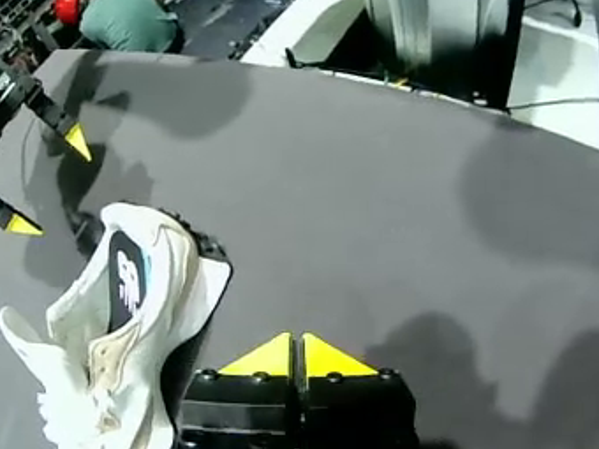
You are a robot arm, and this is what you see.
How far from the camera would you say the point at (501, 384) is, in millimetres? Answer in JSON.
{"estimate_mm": 239}
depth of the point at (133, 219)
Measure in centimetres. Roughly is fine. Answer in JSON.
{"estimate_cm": 27}
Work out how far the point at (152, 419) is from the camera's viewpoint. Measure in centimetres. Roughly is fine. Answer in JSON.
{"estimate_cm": 27}
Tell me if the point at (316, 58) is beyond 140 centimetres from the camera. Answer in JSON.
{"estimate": false}
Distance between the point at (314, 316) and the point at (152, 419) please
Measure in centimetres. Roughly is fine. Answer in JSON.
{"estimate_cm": 17}
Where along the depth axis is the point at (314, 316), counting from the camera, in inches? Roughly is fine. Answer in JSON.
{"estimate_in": 12}
